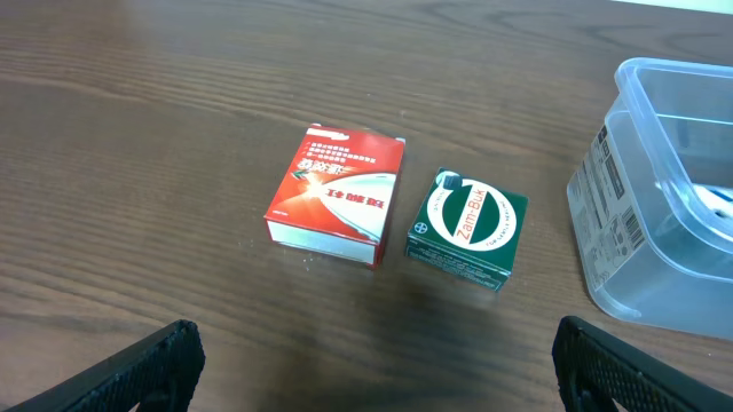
Does reaching the container at [649, 184] mean moving the hand left or right? -> right
Does reaching the dark green ointment box at [466, 227] mean moving the hand left or right? -> right
Does reaching the red box at [329, 206] mean moving the hand left or right? -> left
Work out how far the container at [649, 184] is from the camera's viewpoint. [centimeters] Digits only. -> 17.0
How far in the gripper's pointing direction does the red box at [329, 206] lie beyond the fingertips (centimeters)? Digits only. -> 13.3
